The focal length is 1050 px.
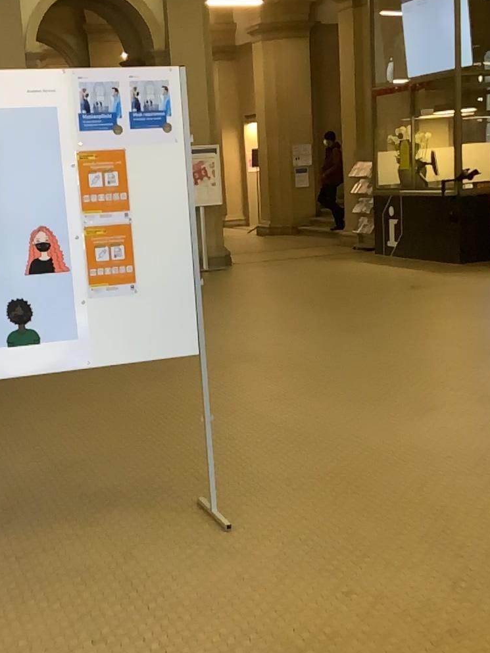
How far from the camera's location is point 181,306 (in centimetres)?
443

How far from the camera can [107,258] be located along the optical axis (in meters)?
4.30

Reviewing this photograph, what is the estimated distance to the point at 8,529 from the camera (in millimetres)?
4492

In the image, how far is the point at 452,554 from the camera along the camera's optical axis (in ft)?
13.0

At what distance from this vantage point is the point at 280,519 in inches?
174

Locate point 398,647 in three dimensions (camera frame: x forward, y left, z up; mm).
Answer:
(3260, -481, -1005)

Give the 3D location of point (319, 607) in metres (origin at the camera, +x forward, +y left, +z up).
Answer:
(3.57, -0.26, -0.97)

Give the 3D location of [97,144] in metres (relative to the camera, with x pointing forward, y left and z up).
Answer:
(4.22, 0.59, 0.73)

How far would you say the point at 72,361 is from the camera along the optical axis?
13.9ft

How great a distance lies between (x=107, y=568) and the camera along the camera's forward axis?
13.2ft

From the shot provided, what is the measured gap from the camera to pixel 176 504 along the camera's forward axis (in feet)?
15.3

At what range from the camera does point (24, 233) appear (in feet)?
13.7
